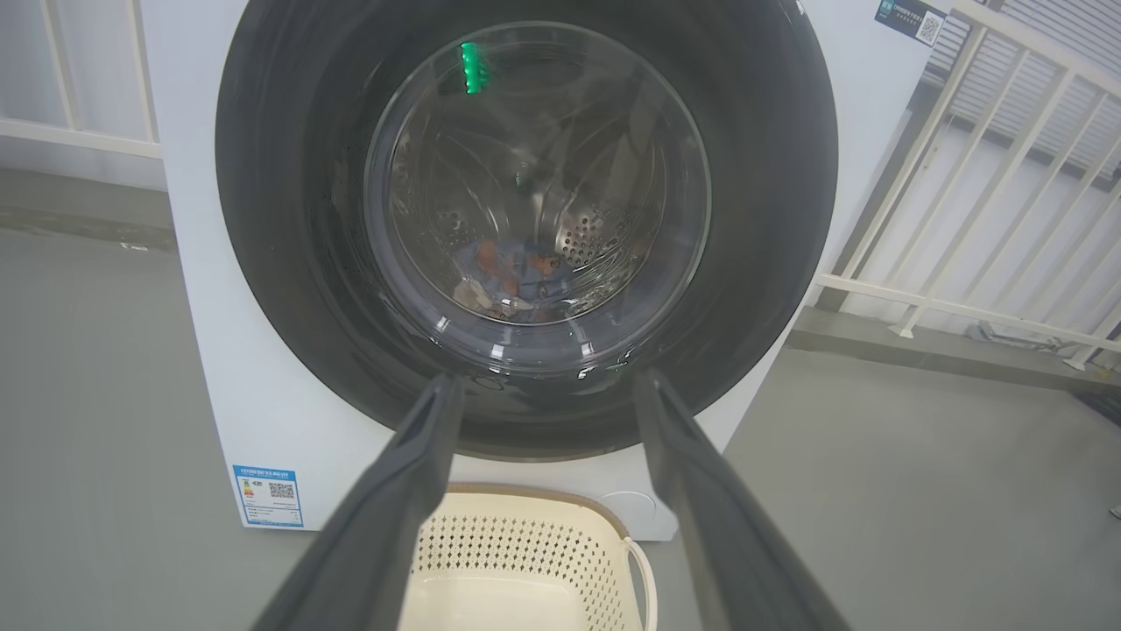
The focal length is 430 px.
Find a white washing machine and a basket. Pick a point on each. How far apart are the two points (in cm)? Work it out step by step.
White washing machine: pixel (445, 128), depth: about 33.6 cm
Basket: pixel (519, 559), depth: about 52.8 cm
Difference in the image plane: about 45.8 cm
Depth difference = 52.8 - 33.6 = 19.2 cm
Straight-line distance = sqrt(difference in the image plane^2 + depth difference^2) = sqrt(45.8^2 + 19.2^2) = 49.7 cm
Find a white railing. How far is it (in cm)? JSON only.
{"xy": [940, 287], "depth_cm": 131.4}
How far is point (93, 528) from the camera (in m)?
0.467
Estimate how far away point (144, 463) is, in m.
0.555
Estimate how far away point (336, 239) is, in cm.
33.2
